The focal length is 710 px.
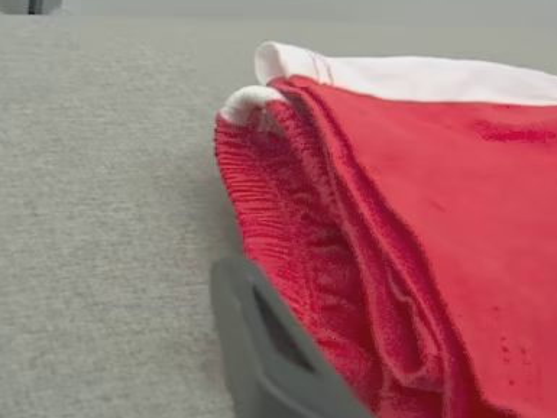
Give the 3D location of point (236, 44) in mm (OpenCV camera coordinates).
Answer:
(-22, -84, 367)

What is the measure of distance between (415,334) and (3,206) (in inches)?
4.78

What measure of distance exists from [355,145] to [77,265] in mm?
84

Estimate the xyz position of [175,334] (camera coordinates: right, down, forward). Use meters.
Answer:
(-0.027, 0.033, 0.185)

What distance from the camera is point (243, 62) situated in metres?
0.35

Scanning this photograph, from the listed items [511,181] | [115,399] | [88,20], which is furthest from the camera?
[88,20]

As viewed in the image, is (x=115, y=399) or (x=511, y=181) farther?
(x=511, y=181)

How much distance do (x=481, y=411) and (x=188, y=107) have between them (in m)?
0.17

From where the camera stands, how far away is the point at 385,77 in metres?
0.25

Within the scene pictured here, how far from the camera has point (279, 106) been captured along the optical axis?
0.22 meters

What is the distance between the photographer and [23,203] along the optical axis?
20.8 centimetres

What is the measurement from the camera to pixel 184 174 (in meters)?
0.25

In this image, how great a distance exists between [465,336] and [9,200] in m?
0.13

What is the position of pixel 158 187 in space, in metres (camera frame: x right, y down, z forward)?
(-0.040, -0.007, 0.235)

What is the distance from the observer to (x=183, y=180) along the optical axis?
24.4 centimetres

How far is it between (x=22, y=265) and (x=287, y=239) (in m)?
0.08

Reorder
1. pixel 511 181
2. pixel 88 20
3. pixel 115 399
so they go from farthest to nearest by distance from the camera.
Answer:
1. pixel 88 20
2. pixel 511 181
3. pixel 115 399

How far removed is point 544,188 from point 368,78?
2.60 inches

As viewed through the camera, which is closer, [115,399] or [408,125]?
[115,399]

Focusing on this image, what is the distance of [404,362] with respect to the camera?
17.1cm

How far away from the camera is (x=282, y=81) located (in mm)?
226

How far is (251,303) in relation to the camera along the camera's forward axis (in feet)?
0.31

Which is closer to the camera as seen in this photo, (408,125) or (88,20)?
(408,125)
